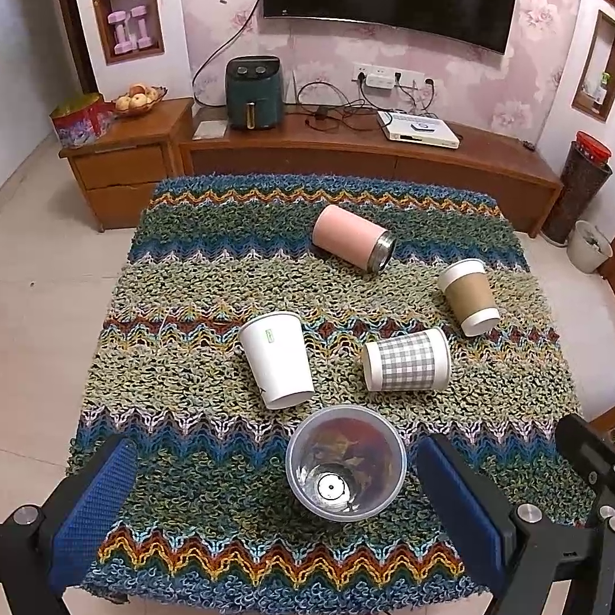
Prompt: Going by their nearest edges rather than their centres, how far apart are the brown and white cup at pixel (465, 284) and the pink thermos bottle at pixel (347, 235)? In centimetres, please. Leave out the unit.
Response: 7

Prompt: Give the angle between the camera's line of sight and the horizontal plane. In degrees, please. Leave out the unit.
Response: 54

